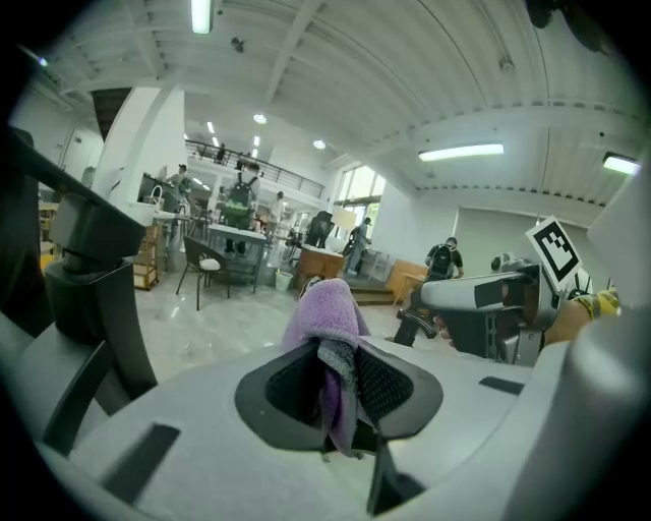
Estimate the distance between the camera and the surface at (425, 229). Report lengths in meters.
3.48
From the viewpoint of this shot, is the surface at (434, 160) under 1 meter away? Reply YES or NO.
NO
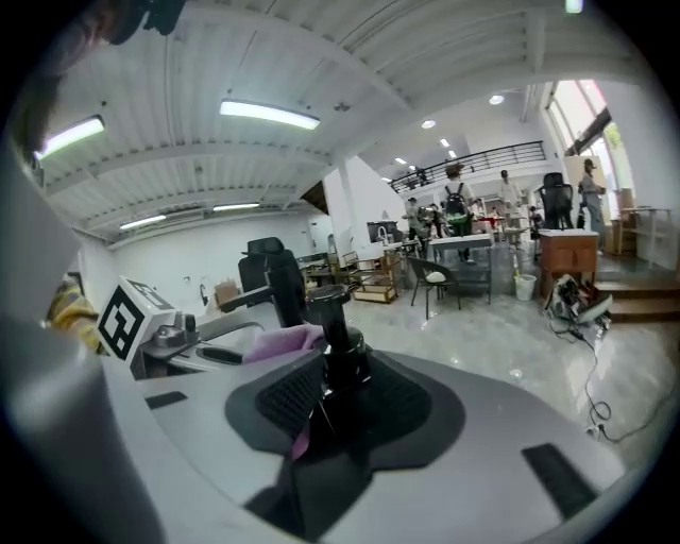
Estimate the distance between the camera and the surface at (259, 137). Report lengths in meters.
1.98
From the viewpoint of this shot, is the surface at (308, 189) under 10 meters away? Reply YES or NO.
YES
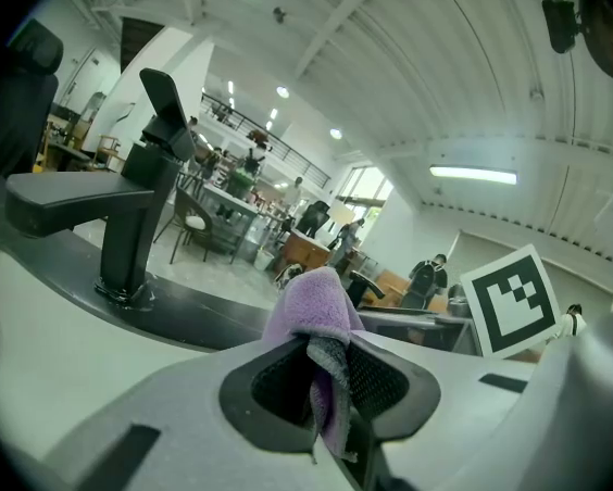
Estimate the distance between the camera and the surface at (237, 287). Report lengths in meters.
1.70
From the viewpoint of this shot, is the surface at (458, 240) under 2 meters away? Reply YES or NO.
NO
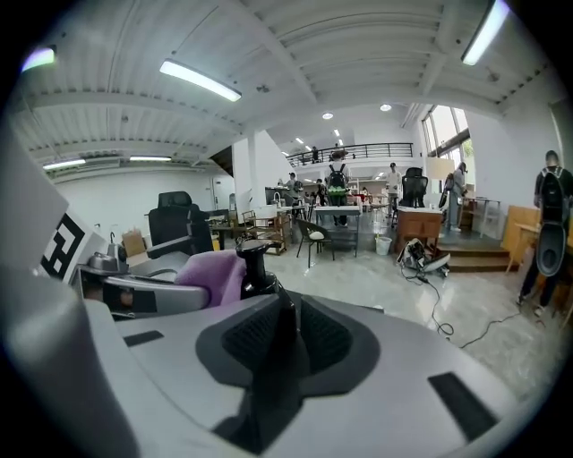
Estimate the distance between the camera and the surface at (260, 216). Report lengths in meters.
2.33
From the viewpoint of this shot, is the surface at (235, 114) under 1 meter away? Reply YES or NO.
NO
